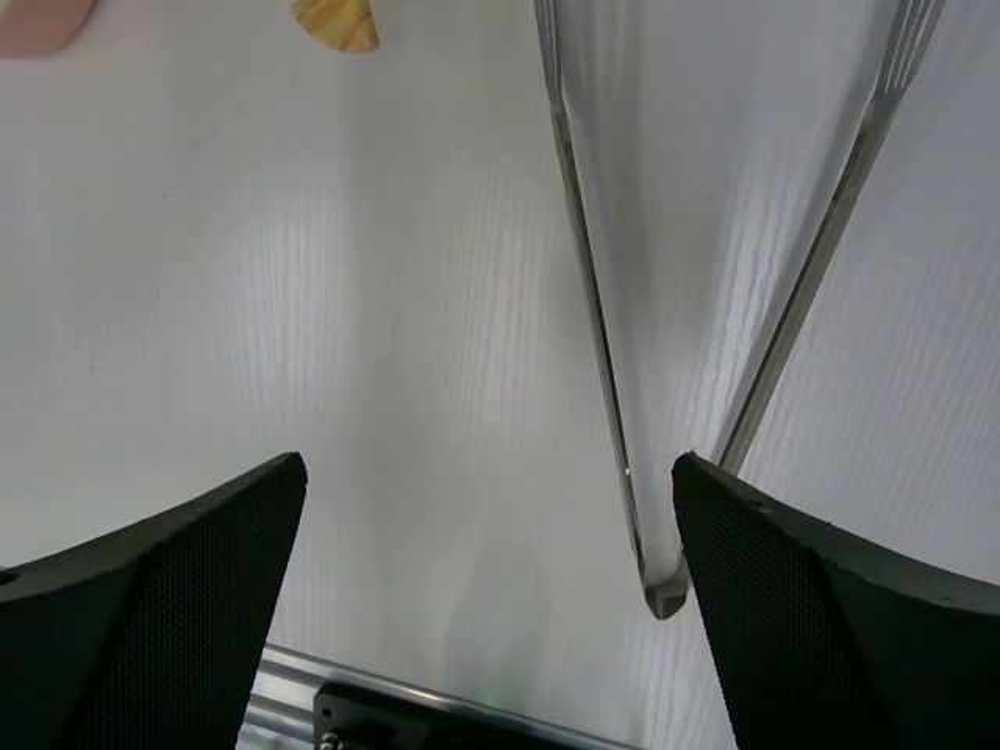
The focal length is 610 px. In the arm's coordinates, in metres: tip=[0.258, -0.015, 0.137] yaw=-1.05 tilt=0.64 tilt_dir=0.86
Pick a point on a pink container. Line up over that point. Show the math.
Pink container: pixel (36, 27)
Spot straight below the gripper: (557, 350)
Error right in the image ≈ -0.223 m
Error up in the image ≈ 0.131 m
Image right, in the arm's axes = (cos(yaw), sin(yaw)) = (cos(-1.05), sin(-1.05)) = (0.498, -0.867)
Image up, in the arm's axes = (-sin(yaw), cos(yaw)) = (0.867, 0.498)
Move = error right * image right + error up * image up = -0.223 * (0.498, -0.867) + 0.131 * (0.867, 0.498) = (0.003, 0.259) m
Goal = tip + move = (0.258, -0.015) + (0.003, 0.259) = (0.261, 0.244) m
Distance to move = sqrt(0.003^2 + 0.259^2) = 0.259 m
Lined up before the move (within 0.02 m)? 0.259 >= 0.02, so no
